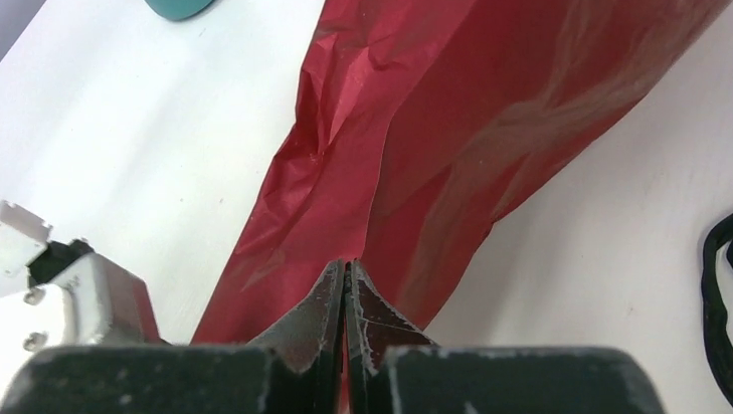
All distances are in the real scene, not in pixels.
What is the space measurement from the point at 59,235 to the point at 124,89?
0.170 metres

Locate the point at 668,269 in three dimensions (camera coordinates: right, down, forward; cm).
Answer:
(16.7, 3.5, 24.5)

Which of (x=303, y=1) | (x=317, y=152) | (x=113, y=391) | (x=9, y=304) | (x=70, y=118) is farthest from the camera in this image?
(x=70, y=118)

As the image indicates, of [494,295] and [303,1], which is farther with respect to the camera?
[303,1]

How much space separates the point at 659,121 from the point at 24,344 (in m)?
0.337

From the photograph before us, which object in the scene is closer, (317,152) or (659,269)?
(659,269)

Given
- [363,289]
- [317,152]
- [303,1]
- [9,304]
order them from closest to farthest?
[363,289]
[9,304]
[317,152]
[303,1]

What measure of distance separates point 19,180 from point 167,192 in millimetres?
220

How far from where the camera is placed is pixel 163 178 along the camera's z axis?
1.290ft

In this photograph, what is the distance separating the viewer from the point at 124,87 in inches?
18.44

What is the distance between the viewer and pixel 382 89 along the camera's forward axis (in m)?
0.314

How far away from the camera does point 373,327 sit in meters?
0.087

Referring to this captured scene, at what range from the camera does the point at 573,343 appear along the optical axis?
244 millimetres

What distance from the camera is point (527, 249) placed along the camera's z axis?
0.272 meters

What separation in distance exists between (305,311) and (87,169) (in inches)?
17.19

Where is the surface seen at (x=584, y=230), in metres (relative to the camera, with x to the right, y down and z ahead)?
(0.131, 0.014, 0.266)

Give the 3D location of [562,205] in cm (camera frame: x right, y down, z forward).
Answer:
(12.2, -0.1, 27.6)

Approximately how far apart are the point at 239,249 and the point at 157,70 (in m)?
0.260

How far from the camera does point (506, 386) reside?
32mm

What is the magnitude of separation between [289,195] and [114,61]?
0.332 meters

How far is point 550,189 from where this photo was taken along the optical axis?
0.282 meters

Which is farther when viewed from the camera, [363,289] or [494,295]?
[494,295]

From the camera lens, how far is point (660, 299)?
24.0cm
